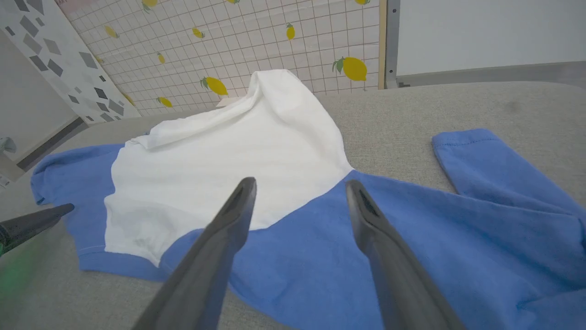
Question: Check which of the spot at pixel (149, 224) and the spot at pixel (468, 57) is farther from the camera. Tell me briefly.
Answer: I'd go with the spot at pixel (468, 57).

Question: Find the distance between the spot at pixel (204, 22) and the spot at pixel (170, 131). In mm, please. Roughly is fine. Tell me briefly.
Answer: About 703 millimetres, straight-line.

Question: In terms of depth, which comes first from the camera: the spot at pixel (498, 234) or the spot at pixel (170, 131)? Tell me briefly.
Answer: The spot at pixel (498, 234) is nearer the lens.

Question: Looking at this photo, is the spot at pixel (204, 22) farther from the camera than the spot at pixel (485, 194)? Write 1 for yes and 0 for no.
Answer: 1

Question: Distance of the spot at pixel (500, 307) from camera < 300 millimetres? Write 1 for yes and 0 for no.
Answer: 1

